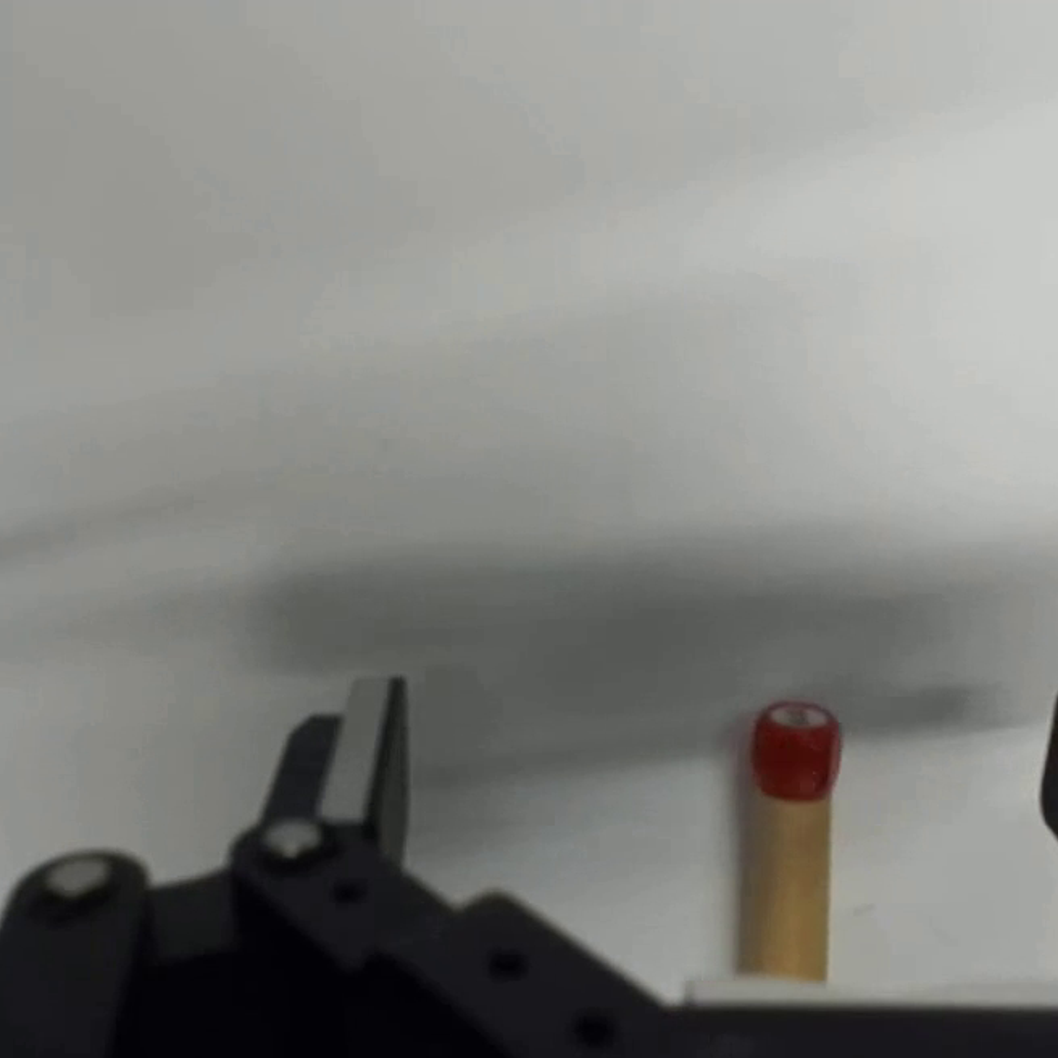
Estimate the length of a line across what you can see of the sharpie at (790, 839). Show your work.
Real size ≈ 1.3 cm
Endpoints: (745, 837), (829, 842)
Apparent size = √((829 - 745)² + (842 - 837)²) = 84 px
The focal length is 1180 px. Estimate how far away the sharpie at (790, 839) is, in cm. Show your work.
Depth = focal length × real size / apparent size = 1180 × 1.3 / 84 = 18.3 cm
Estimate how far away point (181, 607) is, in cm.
18.4
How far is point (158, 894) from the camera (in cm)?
11.1
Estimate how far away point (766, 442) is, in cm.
17.3
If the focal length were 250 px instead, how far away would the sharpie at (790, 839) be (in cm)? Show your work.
Depth = focal length × real size / apparent size = 250 × 1.3 / 84 = 3.9 cm
